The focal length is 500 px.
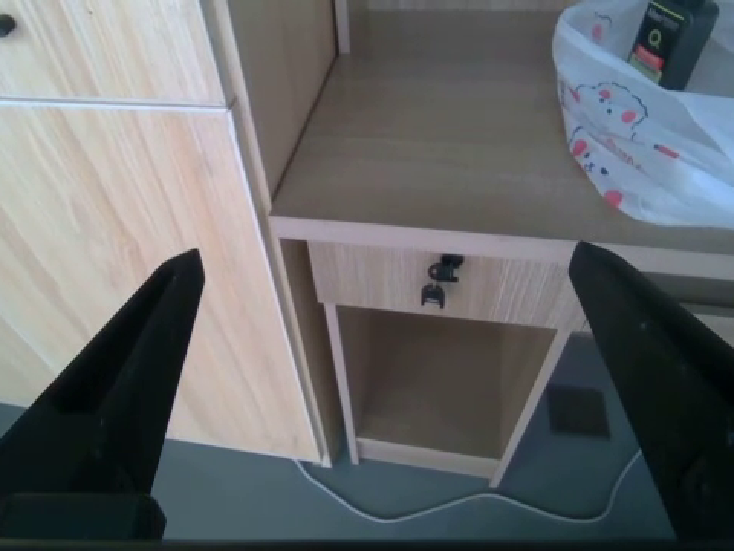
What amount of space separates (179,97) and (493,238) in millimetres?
285

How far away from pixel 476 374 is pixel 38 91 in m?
0.84

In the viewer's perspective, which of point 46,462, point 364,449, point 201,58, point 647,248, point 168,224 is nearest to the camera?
point 46,462

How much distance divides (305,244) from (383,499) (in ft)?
2.06

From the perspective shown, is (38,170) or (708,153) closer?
(708,153)

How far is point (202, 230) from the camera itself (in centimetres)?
49.4

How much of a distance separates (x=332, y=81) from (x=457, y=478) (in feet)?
2.55

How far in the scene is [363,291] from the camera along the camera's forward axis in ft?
1.80

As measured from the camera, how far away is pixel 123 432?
0.280 feet

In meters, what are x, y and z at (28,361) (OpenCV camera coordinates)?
(-0.553, 0.142, 0.786)

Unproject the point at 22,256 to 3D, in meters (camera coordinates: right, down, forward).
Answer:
(-0.405, -0.022, 0.568)

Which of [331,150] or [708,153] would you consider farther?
[331,150]

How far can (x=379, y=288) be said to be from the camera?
53.9cm

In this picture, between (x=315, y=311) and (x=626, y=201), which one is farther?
(x=315, y=311)

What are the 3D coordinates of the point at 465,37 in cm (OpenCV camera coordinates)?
(13.1, -31.5, 68.3)

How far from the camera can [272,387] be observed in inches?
28.58

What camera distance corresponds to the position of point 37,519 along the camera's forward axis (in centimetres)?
6.2

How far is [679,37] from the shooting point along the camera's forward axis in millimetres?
509

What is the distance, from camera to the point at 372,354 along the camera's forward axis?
102.0 centimetres

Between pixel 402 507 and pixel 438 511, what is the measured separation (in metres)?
0.07

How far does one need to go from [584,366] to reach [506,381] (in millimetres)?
321

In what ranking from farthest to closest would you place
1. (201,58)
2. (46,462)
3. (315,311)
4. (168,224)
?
(315,311), (168,224), (201,58), (46,462)

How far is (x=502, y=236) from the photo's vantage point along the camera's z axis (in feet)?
1.48
